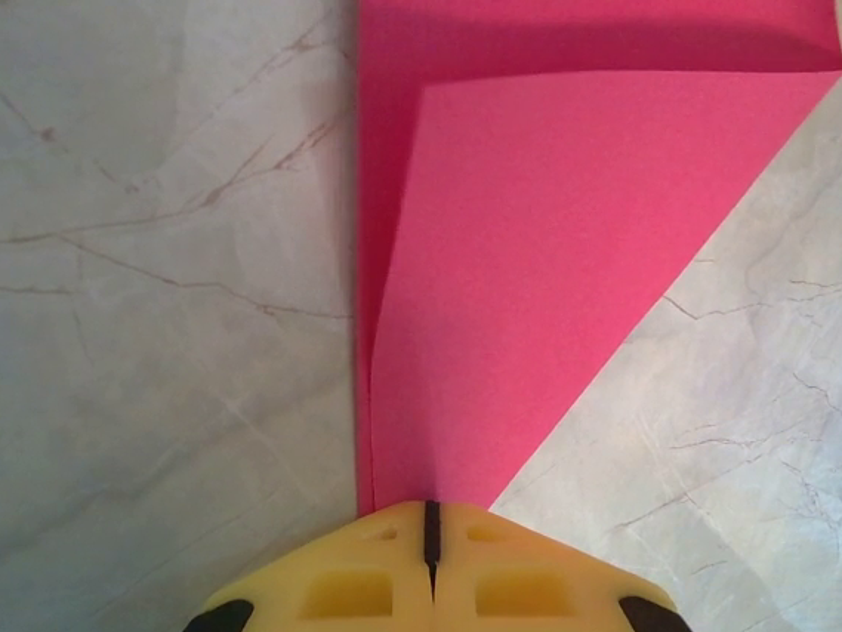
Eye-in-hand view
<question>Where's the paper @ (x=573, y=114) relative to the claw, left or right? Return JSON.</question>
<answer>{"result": "right"}</answer>
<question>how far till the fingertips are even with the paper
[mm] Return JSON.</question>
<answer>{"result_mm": 15}</answer>
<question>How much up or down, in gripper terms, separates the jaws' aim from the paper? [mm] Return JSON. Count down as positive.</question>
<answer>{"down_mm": -62}</answer>
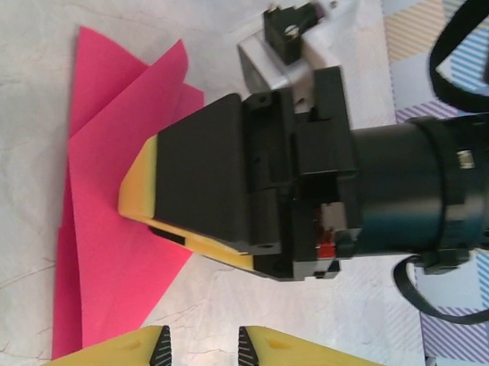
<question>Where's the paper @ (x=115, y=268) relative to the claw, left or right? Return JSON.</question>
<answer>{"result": "left"}</answer>
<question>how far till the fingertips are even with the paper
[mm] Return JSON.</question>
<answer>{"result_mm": 76}</answer>
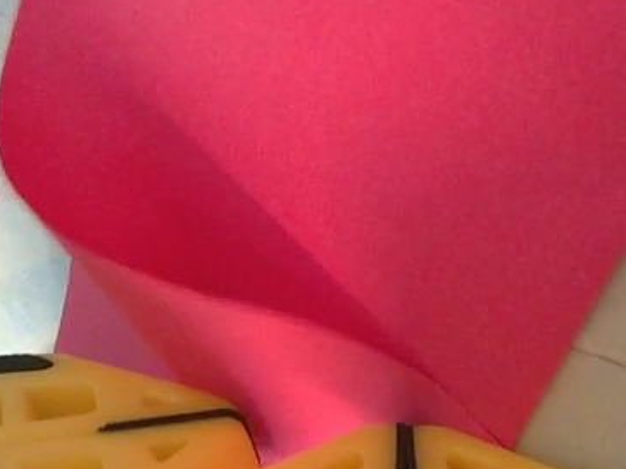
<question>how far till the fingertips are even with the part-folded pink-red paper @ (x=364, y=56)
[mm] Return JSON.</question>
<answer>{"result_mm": 5}</answer>
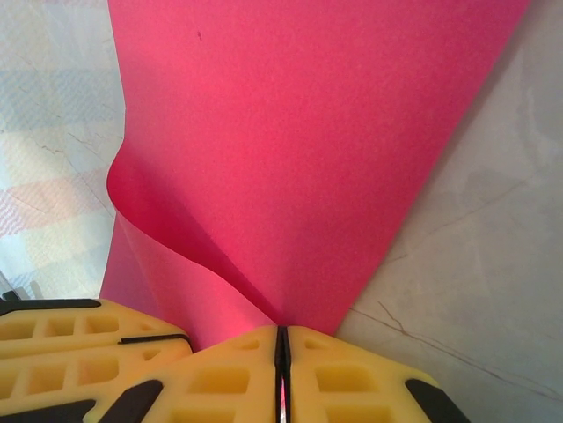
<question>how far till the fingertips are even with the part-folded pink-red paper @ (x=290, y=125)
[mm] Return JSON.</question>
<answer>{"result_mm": 6}</answer>
